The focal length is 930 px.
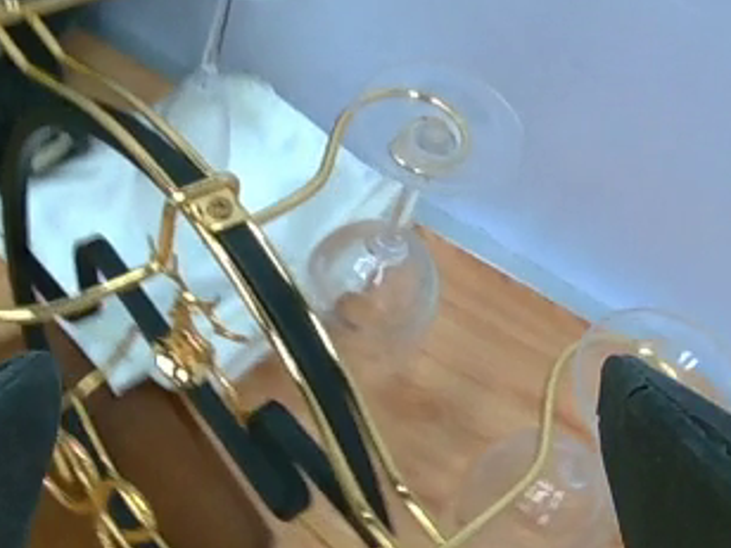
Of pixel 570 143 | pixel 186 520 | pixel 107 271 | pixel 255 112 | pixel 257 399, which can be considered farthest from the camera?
pixel 255 112

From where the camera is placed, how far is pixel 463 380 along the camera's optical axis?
0.632 metres

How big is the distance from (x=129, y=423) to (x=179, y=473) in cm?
4.0

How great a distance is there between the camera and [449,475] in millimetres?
589

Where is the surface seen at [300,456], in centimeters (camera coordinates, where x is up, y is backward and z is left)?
(-5.9, -30.0, 2.1)

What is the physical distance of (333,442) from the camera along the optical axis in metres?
0.278

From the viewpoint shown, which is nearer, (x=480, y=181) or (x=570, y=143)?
(x=570, y=143)

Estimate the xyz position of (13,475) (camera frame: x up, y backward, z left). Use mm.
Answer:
(-29, -131, 50)

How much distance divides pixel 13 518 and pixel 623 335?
615mm

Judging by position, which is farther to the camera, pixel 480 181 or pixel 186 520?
pixel 480 181

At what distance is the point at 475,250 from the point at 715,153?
0.614ft

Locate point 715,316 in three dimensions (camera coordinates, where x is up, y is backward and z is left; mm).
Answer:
(-32, -696, -264)

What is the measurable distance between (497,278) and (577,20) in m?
0.203

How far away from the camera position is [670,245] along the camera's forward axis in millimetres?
665

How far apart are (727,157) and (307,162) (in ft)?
0.935

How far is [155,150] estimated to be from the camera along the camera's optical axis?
295 mm

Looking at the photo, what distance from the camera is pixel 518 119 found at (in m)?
0.644

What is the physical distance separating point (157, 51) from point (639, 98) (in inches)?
14.50

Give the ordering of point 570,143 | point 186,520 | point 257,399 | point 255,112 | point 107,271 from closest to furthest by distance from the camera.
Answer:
1. point 107,271
2. point 186,520
3. point 257,399
4. point 570,143
5. point 255,112

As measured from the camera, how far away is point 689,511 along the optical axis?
11.0 centimetres

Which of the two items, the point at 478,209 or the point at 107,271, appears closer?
the point at 107,271

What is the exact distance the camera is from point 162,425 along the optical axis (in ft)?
1.747

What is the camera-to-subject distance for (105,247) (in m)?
0.373
